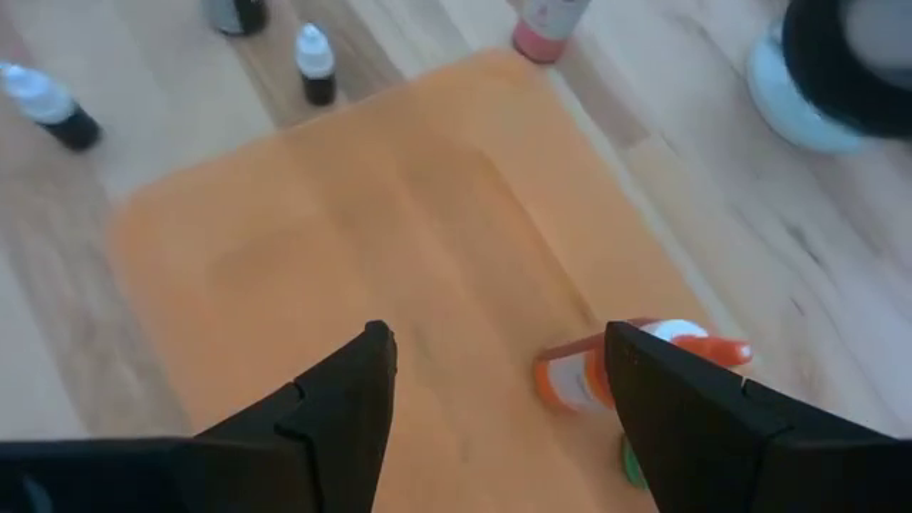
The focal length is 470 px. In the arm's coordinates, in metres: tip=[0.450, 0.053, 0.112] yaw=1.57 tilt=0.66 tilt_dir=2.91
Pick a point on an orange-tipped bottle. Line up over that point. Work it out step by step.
Orange-tipped bottle: pixel (567, 368)
Where the gripper would land: (433, 368)
Error right in the picture ≈ 0.054 m
Error up in the picture ≈ -0.001 m
Picture right, in the arm's axes = (cos(yaw), sin(yaw)) = (cos(1.57), sin(1.57)) = (0.001, 1.000)
Picture up, in the arm's axes = (-sin(yaw), cos(yaw)) = (-1.000, 0.001)
Move = error right × picture right + error up × picture up = 0.054 × (0.001, 1.000) + (-0.001) × (-1.000, 0.001) = (0.001, 0.054) m
Goal = tip + move = (0.450, 0.053) + (0.001, 0.054) = (0.451, 0.107) m
Length of the move = √(0.001² + 0.054²) = 0.054 m
Lined up to begin with (within 0.02 m)? 0.054 ≥ 0.02, so no
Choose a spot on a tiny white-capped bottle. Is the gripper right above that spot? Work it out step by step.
Tiny white-capped bottle: pixel (43, 99)
Where the gripper would land: (433, 368)
Error right in the picture ≈ -0.176 m
Error up in the picture ≈ 0.109 m
Picture right, in the arm's axes = (cos(yaw), sin(yaw)) = (cos(1.57), sin(1.57)) = (0.001, 1.000)
Picture up, in the arm's axes = (-sin(yaw), cos(yaw)) = (-1.000, 0.001)
Move = error right × picture right + error up × picture up = -0.176 × (0.001, 1.000) + 0.109 × (-1.000, 0.001) = (-0.109, -0.176) m
Goal = tip + move = (0.450, 0.053) + (-0.109, -0.176) = (0.341, -0.123) m
Length of the move = √((-0.109)² + (-0.176)²) = 0.207 m
Lined up (within 0.02 m)? 0.207 ≥ 0.02, so no
